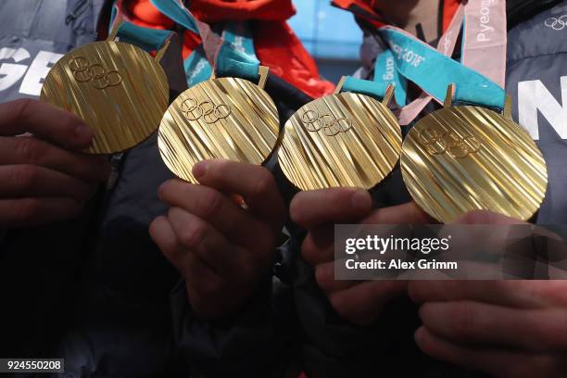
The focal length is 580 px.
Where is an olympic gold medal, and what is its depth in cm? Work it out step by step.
Pixel: (473, 164)
Edge pixels: (403, 151), (546, 181)
Size in pixels = sqrt((546 - 403)^2 + (181 - 151)^2) = 146 px
True size: about 9.2 cm
Distance from the camera = focal length * true size / size in pixels = 580 * 9.2 / 146 = 36.5 cm
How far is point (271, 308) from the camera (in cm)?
43.7
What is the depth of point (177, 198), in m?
0.38
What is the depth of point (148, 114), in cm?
41.5
